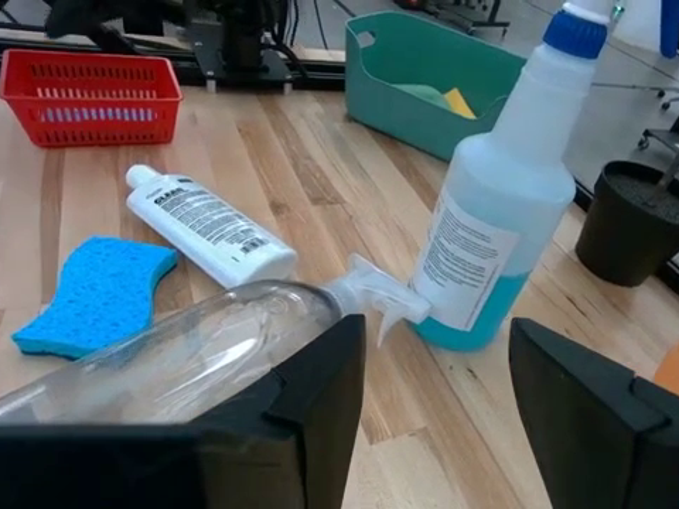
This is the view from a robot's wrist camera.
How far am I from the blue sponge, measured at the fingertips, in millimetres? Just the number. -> 319
